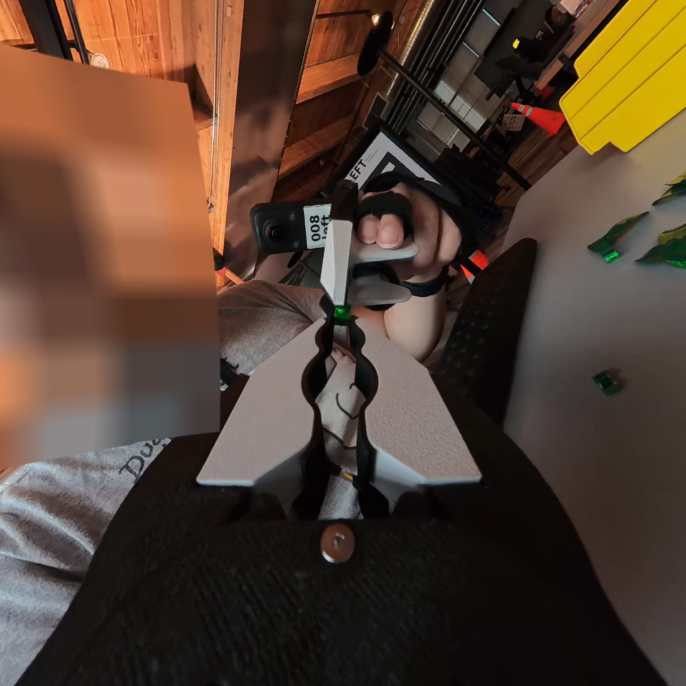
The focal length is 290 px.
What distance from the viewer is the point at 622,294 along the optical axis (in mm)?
205

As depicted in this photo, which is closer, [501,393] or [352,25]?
[501,393]

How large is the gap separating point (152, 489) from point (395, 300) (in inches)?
6.44

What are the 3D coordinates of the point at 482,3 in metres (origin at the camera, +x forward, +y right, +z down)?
(4.809, 2.331, -5.680)

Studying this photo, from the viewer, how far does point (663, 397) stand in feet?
0.47

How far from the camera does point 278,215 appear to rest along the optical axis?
0.861 feet

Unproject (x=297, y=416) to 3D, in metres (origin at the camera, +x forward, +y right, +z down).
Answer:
(0.080, -0.013, 0.020)

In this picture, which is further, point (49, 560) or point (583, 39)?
point (583, 39)

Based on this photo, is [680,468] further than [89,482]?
No

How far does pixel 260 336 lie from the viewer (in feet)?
1.19

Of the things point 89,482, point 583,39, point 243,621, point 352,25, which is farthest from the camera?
point 352,25

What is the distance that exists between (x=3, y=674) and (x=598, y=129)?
710 mm

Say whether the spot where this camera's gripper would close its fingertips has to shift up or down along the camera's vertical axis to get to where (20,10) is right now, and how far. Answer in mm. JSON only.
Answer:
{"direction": "up", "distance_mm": 1973}

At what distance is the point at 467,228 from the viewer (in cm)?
24.9

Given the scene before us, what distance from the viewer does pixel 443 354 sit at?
34.3cm

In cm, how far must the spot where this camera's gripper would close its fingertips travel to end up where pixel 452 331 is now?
25.8

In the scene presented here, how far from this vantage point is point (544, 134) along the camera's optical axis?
4273 millimetres

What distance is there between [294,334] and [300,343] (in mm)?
265

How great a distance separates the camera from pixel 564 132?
3.64m

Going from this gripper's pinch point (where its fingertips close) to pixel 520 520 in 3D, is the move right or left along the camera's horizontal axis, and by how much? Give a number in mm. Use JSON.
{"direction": "right", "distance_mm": 37}

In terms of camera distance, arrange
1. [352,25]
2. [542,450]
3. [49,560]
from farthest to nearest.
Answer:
[352,25]
[49,560]
[542,450]

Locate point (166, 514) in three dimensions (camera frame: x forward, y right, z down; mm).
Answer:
(58, -36, 35)

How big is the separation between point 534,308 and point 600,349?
105mm

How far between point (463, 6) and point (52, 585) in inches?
298.17

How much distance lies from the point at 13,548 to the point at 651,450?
41.8cm

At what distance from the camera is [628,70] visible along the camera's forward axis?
0.29 m

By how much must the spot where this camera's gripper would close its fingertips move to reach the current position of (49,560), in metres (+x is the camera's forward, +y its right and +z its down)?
(0.067, -0.223, 0.180)
